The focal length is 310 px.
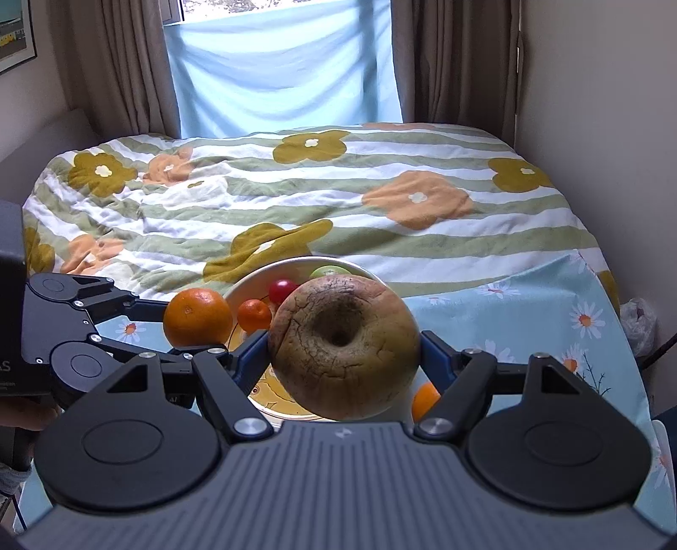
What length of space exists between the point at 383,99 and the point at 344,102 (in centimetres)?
19.5

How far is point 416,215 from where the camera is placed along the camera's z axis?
2.416ft

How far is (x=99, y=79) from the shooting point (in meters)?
1.01

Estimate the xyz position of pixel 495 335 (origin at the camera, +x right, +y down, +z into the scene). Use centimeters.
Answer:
(16.4, 8.1, 30.2)

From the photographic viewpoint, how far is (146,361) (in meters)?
0.08

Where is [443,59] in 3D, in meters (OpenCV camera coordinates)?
(0.435, -0.852, 1.097)

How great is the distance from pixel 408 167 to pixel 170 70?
1.26 metres

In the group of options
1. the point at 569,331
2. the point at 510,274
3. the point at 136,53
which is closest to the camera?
the point at 569,331

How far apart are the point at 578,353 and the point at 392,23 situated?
131.5cm

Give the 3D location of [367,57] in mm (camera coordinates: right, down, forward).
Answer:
(122, -944, 1255)

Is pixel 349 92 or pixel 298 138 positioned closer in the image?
pixel 298 138

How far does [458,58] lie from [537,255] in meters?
1.00

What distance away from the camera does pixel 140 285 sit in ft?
2.12

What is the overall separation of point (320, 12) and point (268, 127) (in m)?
0.64

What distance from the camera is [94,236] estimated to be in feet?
2.68

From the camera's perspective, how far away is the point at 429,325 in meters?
0.32

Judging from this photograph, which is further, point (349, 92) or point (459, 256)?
point (349, 92)

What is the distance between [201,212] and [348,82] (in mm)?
960

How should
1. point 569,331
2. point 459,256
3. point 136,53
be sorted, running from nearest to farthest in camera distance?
1. point 569,331
2. point 459,256
3. point 136,53

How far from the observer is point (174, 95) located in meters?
1.29

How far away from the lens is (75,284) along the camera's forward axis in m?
0.17

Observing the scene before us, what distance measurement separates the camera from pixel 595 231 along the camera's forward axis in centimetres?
76.7

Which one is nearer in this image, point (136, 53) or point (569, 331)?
point (569, 331)
